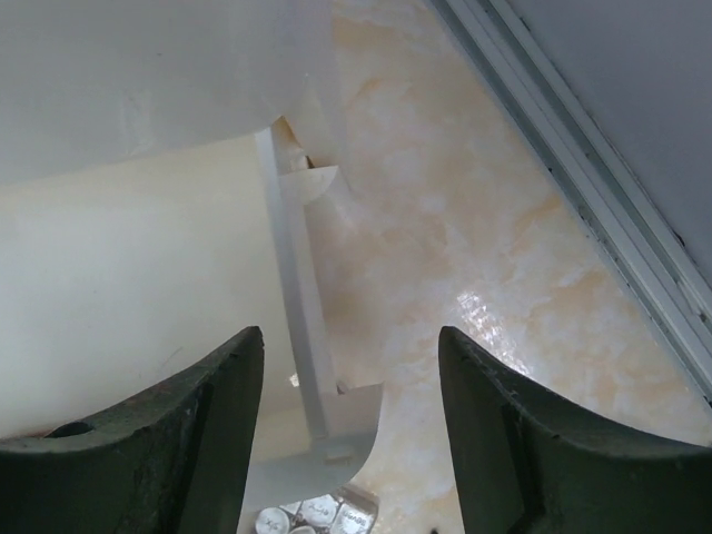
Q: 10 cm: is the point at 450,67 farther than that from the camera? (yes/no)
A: Yes
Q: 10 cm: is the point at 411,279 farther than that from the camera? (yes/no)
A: Yes
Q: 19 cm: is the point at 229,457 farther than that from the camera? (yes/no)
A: No
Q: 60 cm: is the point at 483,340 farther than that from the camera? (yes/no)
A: No
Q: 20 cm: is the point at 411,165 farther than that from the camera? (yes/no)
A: Yes
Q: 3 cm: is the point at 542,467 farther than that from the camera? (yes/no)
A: Yes
